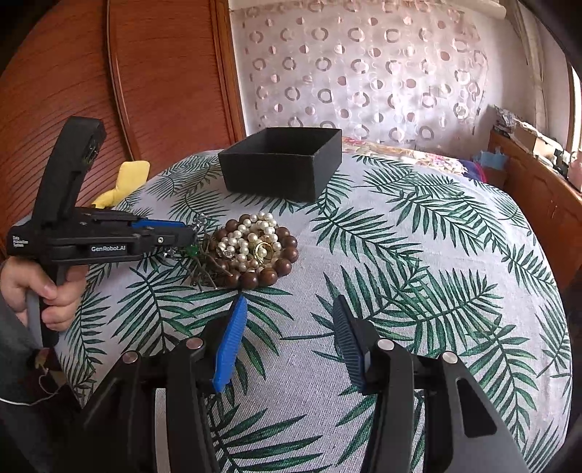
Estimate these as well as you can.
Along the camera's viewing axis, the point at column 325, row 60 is 1.47 metres out.
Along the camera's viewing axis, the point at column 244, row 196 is 0.28 metres out.
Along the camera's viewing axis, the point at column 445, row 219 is 0.21 metres out.
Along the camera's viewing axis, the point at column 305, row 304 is 0.15 metres out.
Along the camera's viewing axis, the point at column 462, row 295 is 0.14 metres out.
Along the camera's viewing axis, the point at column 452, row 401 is 0.04 metres out.
